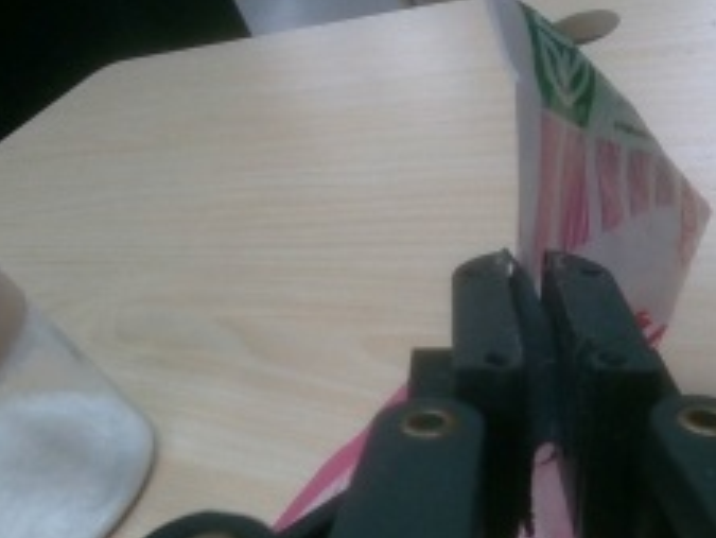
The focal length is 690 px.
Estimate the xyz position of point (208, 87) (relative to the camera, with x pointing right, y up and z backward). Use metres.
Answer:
(-0.116, 0.145, -0.571)

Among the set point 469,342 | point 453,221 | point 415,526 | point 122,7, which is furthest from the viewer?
point 122,7

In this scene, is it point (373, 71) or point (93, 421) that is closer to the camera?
point (93, 421)

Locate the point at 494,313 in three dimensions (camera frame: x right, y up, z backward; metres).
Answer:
(0.018, -0.006, -0.088)

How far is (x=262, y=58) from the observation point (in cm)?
57.8

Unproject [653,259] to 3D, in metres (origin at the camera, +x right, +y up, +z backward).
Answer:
(0.070, 0.002, -0.154)

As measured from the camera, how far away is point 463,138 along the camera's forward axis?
369 mm

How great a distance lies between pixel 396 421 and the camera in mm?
69

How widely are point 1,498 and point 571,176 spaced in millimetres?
209

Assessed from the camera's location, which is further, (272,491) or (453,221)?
(453,221)

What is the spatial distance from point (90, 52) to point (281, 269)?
3.744ft

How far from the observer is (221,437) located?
27.5 centimetres

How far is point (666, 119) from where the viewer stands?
311 mm

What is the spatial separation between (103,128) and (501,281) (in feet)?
1.81

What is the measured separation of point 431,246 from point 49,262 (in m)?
0.25

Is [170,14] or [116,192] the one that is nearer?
[116,192]

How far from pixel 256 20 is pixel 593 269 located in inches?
87.38

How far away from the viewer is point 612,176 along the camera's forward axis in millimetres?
130

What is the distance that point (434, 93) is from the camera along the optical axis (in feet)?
1.37

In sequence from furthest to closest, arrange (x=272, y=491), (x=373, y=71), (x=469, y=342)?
(x=373, y=71), (x=272, y=491), (x=469, y=342)

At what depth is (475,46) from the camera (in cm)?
44.7

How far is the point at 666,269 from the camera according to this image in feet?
0.52

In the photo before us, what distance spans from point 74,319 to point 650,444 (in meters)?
0.36
